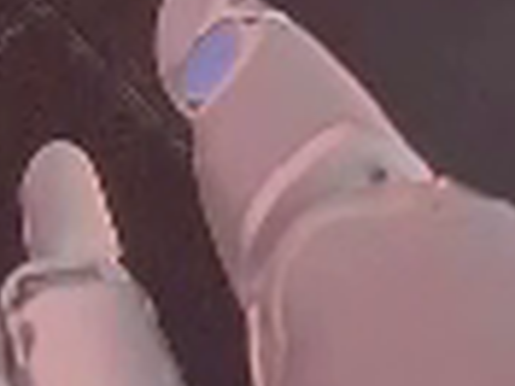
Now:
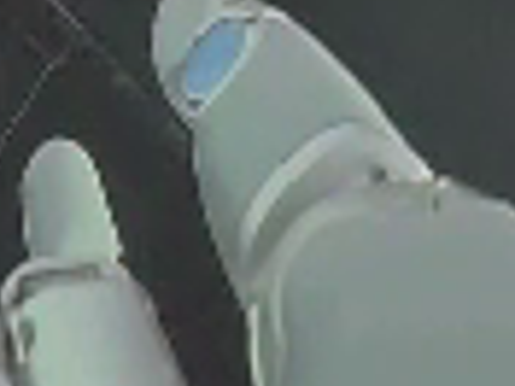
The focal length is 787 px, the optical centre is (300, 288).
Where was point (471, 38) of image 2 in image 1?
[425, 7]
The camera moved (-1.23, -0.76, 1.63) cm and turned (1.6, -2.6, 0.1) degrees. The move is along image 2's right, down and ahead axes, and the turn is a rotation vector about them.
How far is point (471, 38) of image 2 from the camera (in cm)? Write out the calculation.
In image 1: (425, 7)
Lens distortion: too large to triangulate
Estimated depth ≈ 105.4 cm
